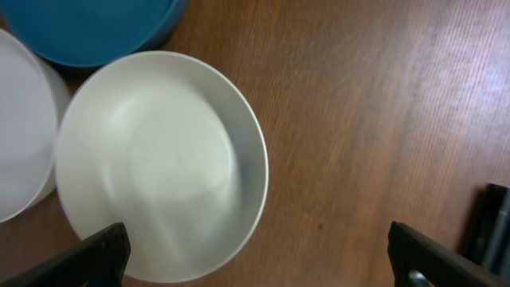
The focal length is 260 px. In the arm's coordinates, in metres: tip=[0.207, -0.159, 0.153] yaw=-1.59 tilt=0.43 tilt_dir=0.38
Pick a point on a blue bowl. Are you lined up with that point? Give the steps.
Blue bowl: pixel (80, 32)
Where the gripper would land: (282, 173)
Error right in the picture ≈ -0.215 m
Error up in the picture ≈ 0.146 m
Picture right, in the arm's axes = (cos(yaw), sin(yaw)) = (cos(-1.59), sin(-1.59)) = (-0.019, -1.000)
Picture up, in the arm's axes = (-sin(yaw), cos(yaw)) = (1.000, -0.019)
Move = error right × picture right + error up × picture up = -0.215 × (-0.019, -1.000) + 0.146 × (1.000, -0.019) = (0.150, 0.212) m
Goal = tip + move = (0.207, -0.159) + (0.150, 0.212) = (0.357, 0.053) m
Length of the move = √(0.150² + 0.212²) = 0.260 m
Lined up (within 0.02 m)? 0.260 ≥ 0.02, so no
